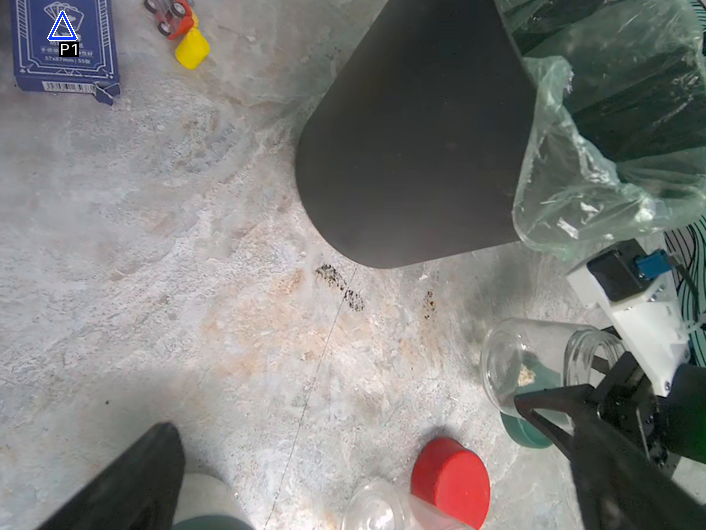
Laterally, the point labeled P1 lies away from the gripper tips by 8.9 in to the left.
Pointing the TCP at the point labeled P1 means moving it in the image up.
